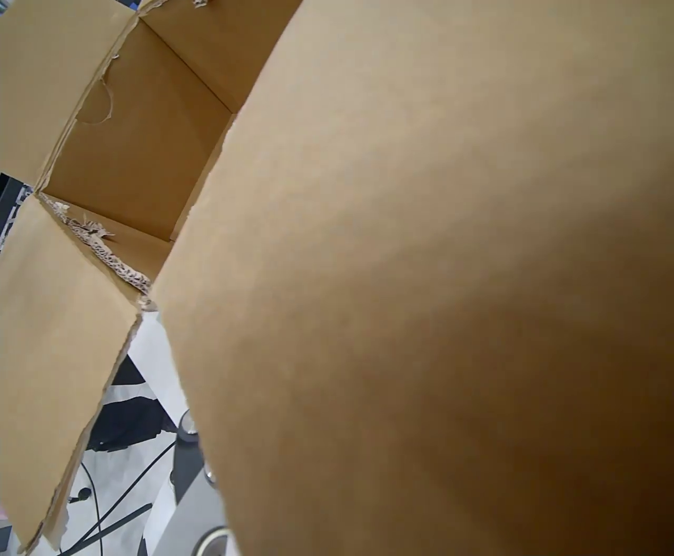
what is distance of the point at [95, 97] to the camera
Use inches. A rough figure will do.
10 inches.
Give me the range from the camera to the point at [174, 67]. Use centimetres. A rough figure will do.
30 centimetres.
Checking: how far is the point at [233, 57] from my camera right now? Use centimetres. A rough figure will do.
26 centimetres.
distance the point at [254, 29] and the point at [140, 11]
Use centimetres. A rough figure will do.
17 centimetres.
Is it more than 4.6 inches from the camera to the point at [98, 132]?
Yes.
